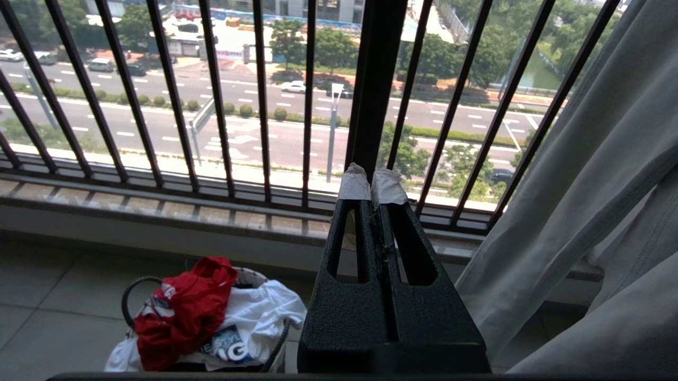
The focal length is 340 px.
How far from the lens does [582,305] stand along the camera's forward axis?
121.3 cm

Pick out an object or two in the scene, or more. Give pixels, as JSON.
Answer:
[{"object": "laundry basket", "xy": [128, 297]}, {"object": "red garment", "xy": [185, 311]}, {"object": "white T-shirt", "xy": [259, 311]}]

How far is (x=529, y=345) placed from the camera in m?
1.149

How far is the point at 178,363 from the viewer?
2.415ft
